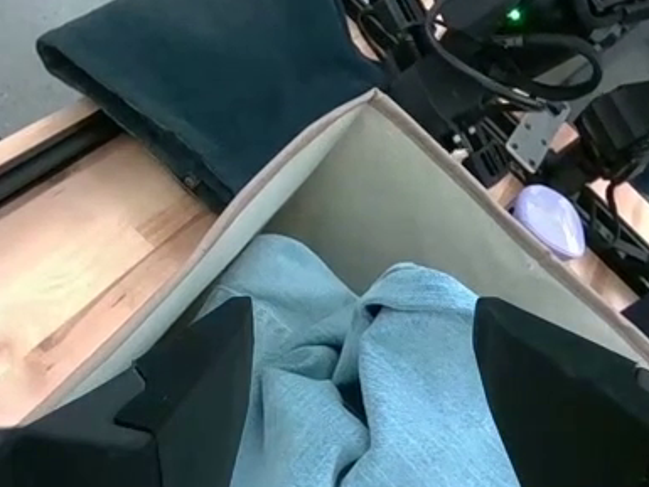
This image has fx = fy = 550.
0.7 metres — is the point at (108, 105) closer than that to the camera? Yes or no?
Yes

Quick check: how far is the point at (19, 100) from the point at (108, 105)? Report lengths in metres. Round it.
Somewhere around 1.11 metres.

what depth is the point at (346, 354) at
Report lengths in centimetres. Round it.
That's 26 centimetres.

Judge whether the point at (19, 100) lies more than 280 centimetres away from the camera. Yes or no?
No

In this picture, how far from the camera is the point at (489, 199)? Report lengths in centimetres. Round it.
About 32 centimetres.

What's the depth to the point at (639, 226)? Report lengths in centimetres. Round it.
Roughly 78 centimetres from the viewpoint.

